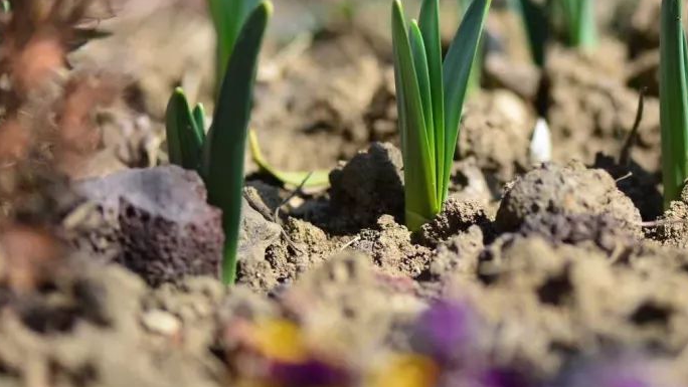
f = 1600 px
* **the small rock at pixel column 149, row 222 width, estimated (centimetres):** 4.3
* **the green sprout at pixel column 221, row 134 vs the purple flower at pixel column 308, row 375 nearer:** purple flower
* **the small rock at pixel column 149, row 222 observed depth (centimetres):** 45.8
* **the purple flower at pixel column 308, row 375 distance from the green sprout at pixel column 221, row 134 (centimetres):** 10.3
